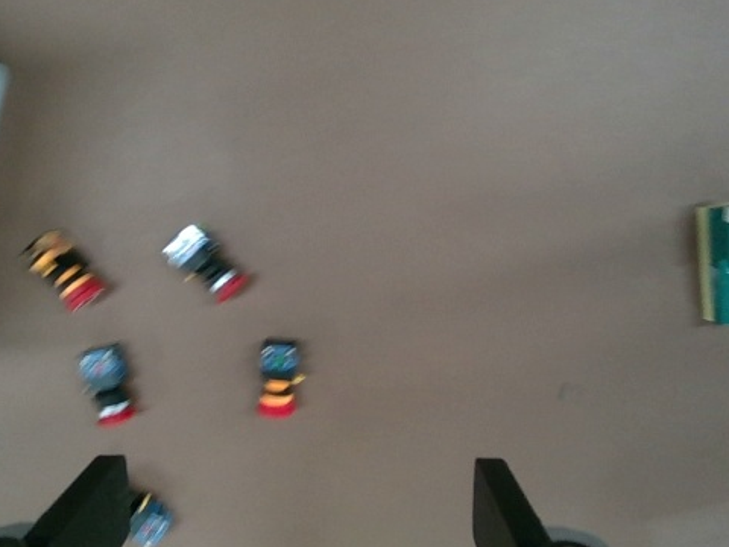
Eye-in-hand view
please estimate depth for the spot at pixel x=693, y=145
Answer in centimeters. Round it. Write numbers in words.
Sixty-one centimetres

If you measured straight from the spot at pixel x=480, y=88 to the spot at pixel x=210, y=330 with a ruler, what would you get? Answer in centimeters. Round it. Write numbers in words.
Thirty-seven centimetres

Which has more distance from the camera: the spot at pixel x=480, y=508 or the spot at pixel x=249, y=406?
The spot at pixel x=249, y=406

Please tell me the depth of the spot at pixel x=480, y=88 as seen from the camera. Answer in centimeters. Round it. Write numbers in words.
Fifty-eight centimetres

Depth reading at the spot at pixel x=562, y=215? Answer in centimeters. Round it. Write numbers in words.
Sixty-one centimetres

Need depth of the spot at pixel x=719, y=421 from the camera. Answer in centimeters. Round it. Write numbers in words.
Sixty-six centimetres

What's the depth of the spot at pixel x=210, y=330 in this frame? Answer in centimeters. Round it. Write numbers in words.
Sixty centimetres

How far would I have to move to get from the spot at pixel x=480, y=508 to the spot at pixel x=719, y=421 in a straight line? Answer in centimeters. Round it. Write numbers in words.
Sixty-four centimetres

